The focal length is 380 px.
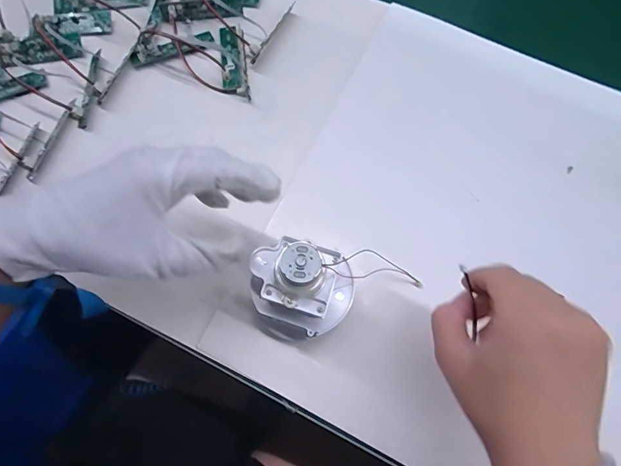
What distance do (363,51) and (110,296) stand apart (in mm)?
316

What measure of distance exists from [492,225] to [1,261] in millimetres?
363

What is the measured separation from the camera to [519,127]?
0.350m

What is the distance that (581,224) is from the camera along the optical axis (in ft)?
1.082

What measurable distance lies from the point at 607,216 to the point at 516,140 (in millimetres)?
95

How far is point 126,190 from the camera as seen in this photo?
192 mm

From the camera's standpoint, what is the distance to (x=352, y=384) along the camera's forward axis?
279 mm

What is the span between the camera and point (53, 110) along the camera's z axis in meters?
0.340

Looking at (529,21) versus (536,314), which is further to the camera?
(529,21)

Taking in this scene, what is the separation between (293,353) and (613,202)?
292 millimetres

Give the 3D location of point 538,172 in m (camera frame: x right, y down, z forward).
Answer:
(0.200, -0.053, 0.345)

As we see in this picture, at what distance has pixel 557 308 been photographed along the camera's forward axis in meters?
0.181

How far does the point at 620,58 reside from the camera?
119.8 centimetres

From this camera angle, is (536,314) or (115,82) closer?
(536,314)

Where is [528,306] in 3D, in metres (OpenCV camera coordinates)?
(0.102, 0.035, 0.184)

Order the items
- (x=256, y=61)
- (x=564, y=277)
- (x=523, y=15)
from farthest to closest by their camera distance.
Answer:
(x=523, y=15) > (x=256, y=61) > (x=564, y=277)

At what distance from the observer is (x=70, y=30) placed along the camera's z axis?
371 millimetres

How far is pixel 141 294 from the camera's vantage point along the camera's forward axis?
0.287 meters

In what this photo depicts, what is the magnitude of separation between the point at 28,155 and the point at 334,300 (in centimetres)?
29.4

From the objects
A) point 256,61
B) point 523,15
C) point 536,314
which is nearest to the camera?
point 536,314

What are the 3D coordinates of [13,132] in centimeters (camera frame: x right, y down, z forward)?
(-27.0, -9.1, 32.6)

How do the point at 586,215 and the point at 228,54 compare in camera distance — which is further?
the point at 228,54

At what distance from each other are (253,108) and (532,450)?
1.042ft
